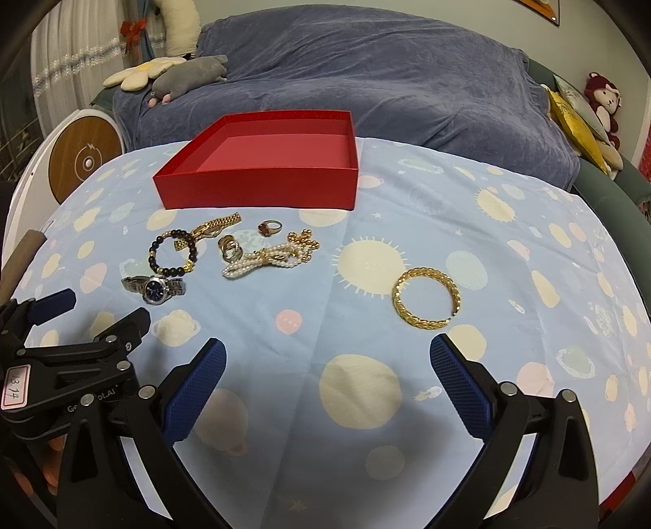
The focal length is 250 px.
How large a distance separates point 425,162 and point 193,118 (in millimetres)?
939

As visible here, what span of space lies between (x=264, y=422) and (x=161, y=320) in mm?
117

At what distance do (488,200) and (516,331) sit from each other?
0.20m

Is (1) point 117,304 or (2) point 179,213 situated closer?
(1) point 117,304

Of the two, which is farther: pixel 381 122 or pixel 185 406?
pixel 381 122

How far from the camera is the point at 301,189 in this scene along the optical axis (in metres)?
0.25

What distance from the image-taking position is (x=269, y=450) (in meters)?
0.12

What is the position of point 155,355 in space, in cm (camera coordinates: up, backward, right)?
(-6.9, -14.9, -13.0)

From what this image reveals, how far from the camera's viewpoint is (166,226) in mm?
248

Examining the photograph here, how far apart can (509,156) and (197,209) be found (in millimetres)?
1015

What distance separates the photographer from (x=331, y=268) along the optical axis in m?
0.21

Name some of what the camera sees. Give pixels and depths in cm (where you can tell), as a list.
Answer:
- dark bead bracelet (173, 252)
- light blue planet-print cloth (529, 244): 23.9 cm
- silver watch (155, 287): 17.9 cm
- empty red box (261, 189): 24.9 cm
- pearl necklace (271, 256)
- red-stone ring (269, 228)

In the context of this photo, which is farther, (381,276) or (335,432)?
(381,276)

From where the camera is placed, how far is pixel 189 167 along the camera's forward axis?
0.31m

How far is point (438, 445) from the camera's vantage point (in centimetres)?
11.5

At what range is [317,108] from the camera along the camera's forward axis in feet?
2.46

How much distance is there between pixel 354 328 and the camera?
6.86 inches

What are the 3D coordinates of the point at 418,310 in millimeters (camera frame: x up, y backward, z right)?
(-36, -184, 72)
